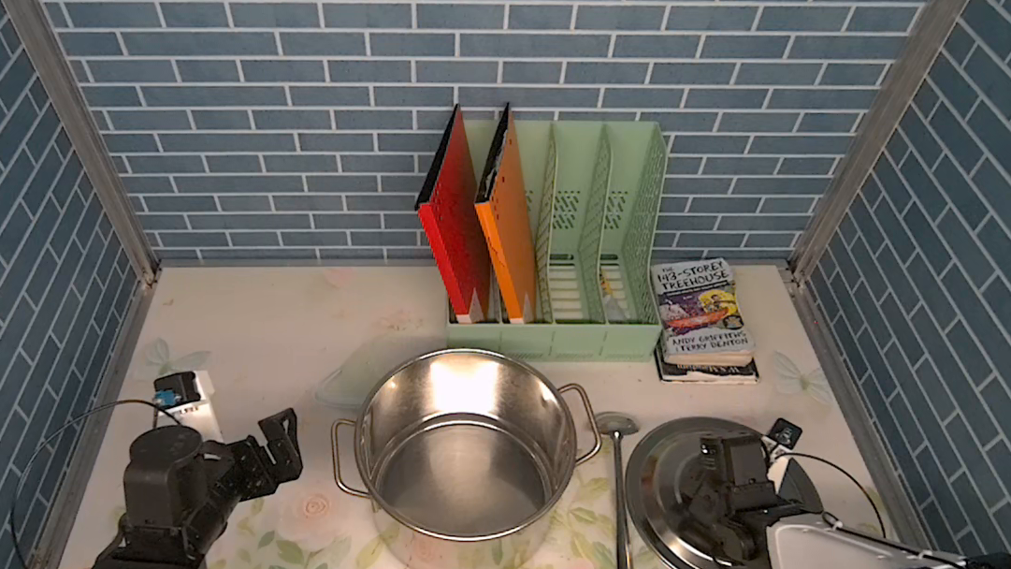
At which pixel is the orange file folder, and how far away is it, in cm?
(499, 199), 90.5 cm
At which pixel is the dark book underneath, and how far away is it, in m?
(747, 369), 1.068 m
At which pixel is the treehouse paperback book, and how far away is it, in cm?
(702, 325), 108.6 cm
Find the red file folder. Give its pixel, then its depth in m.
(447, 203), 0.902 m
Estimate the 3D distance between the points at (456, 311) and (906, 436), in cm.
68.5
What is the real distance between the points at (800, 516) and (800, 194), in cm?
69.2
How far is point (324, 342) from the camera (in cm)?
112.0
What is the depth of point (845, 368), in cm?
115.7
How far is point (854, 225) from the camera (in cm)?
113.3
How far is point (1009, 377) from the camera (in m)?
0.819
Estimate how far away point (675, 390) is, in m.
1.069
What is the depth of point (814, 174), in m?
1.136
